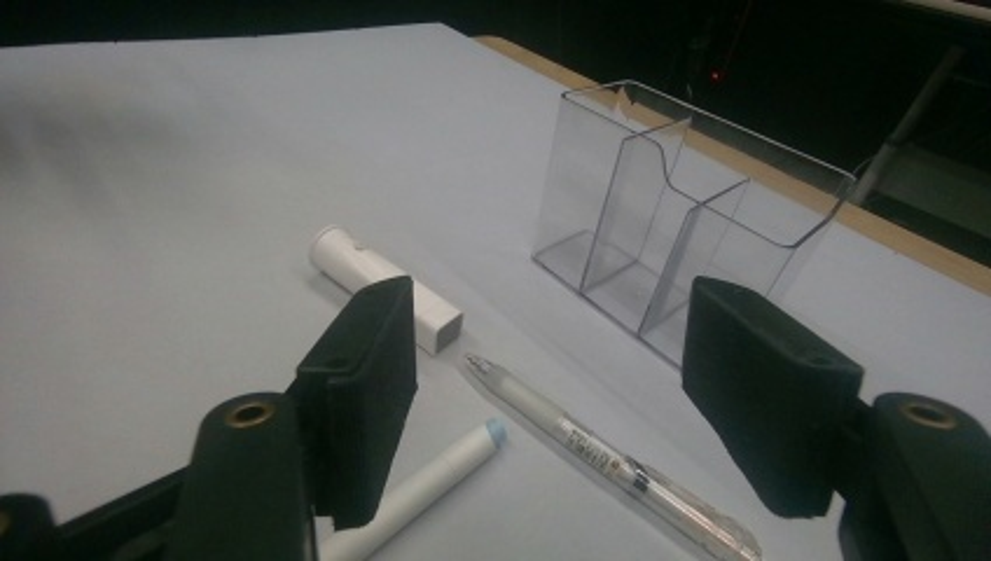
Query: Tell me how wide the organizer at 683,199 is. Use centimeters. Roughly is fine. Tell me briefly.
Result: 12 centimeters, roughly.
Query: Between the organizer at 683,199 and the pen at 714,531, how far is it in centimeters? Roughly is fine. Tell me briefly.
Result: I'd say 13 centimeters.
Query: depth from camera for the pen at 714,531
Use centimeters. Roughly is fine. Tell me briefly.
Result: 19 centimeters from the camera.
